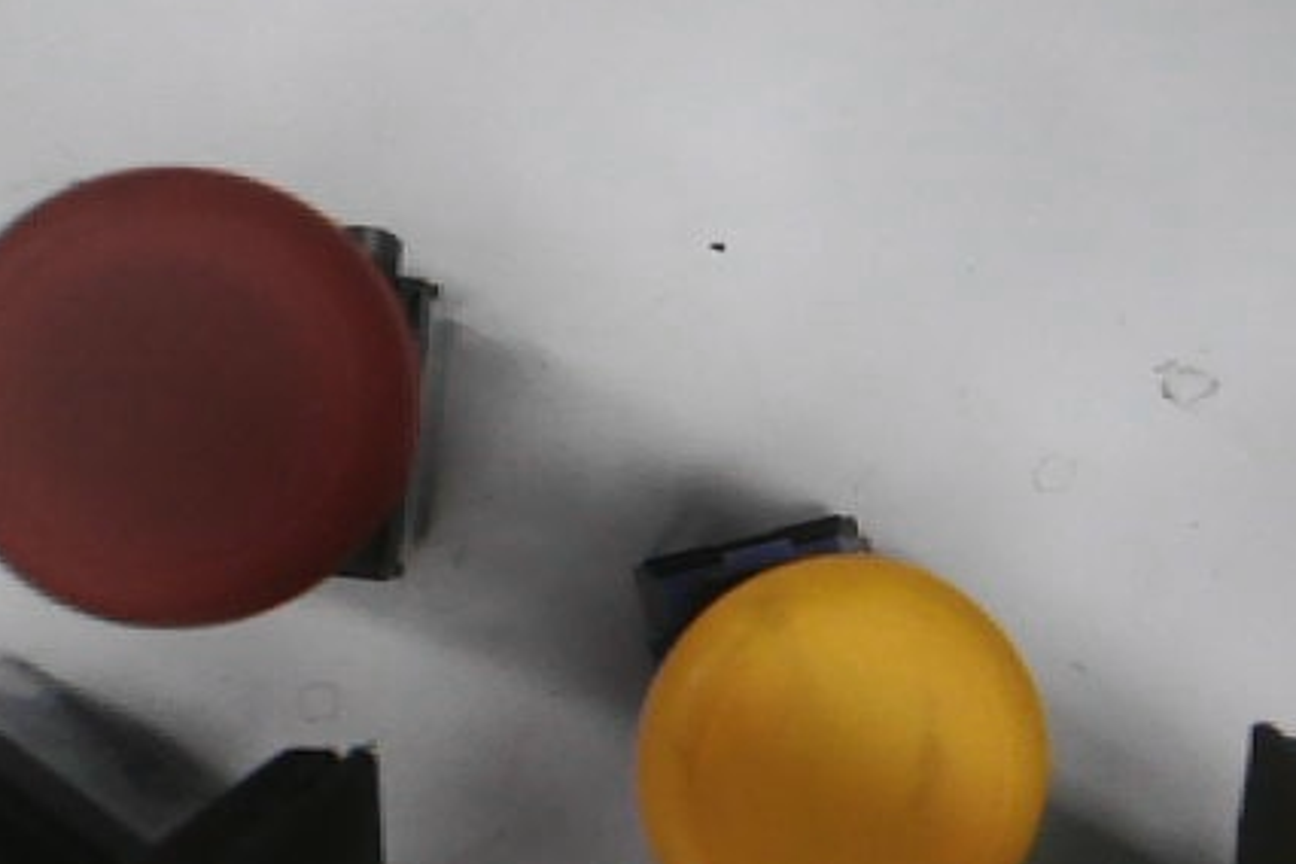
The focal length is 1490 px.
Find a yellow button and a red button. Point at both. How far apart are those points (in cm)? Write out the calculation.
Yellow button: at (847, 765), depth ≈ 13.6 cm
Red button: at (177, 369), depth ≈ 12.4 cm
Difference in the image plane ≈ 6.6 cm
Depth difference = 13.6 − 12.4 = 1.2 cm
Total distance = √(difference in the image plane² + depth difference²) = √(6.6² + 1.2²) = 6.7 cm
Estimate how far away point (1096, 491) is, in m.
0.214
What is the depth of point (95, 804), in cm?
16.8
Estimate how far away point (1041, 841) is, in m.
0.213
